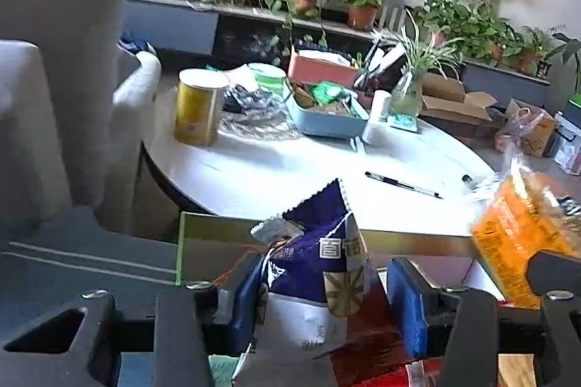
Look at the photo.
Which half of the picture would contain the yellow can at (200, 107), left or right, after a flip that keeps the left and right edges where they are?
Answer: left
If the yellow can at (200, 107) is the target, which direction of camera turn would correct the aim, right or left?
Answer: left
